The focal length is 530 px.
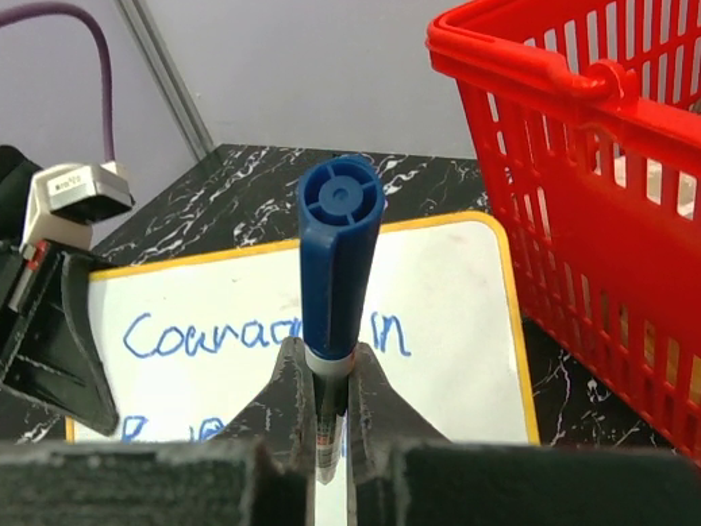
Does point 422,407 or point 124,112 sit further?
point 124,112

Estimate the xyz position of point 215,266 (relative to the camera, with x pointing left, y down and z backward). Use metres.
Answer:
(0.087, 0.002, -0.338)

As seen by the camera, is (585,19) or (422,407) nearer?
(422,407)

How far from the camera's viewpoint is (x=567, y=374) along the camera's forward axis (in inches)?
15.37

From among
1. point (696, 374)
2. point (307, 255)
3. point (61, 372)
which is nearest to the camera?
point (307, 255)

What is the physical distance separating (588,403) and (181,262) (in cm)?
29.6

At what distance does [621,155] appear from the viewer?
0.25 m

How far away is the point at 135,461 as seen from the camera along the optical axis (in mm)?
34

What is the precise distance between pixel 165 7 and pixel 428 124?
41.7 centimetres

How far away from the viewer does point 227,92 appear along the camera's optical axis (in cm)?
81.2

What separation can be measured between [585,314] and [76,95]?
2.341 ft

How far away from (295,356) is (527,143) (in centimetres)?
21.9

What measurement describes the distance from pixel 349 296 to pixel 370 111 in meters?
0.64

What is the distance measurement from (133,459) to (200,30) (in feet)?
2.68

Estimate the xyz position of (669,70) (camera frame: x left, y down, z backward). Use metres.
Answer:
(-0.235, -0.142, -0.397)

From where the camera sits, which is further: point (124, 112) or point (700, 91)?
point (124, 112)

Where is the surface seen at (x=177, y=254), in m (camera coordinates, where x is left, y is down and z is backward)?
(0.220, -0.011, -0.669)

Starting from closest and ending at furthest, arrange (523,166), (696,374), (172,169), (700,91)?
(696,374)
(523,166)
(700,91)
(172,169)

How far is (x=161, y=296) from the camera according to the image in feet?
1.13

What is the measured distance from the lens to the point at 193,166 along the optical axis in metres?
0.86

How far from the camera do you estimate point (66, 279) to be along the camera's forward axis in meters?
0.34

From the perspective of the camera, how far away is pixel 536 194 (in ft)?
1.03

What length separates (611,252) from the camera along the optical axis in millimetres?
275
